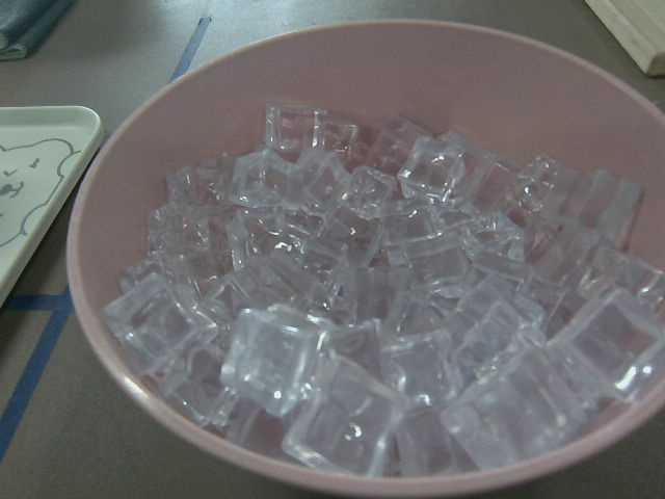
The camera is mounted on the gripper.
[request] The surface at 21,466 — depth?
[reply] 20.1 centimeters
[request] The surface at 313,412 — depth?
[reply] 11.9 centimeters
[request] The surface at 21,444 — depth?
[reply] 20.6 centimeters
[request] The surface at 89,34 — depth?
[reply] 44.9 centimeters
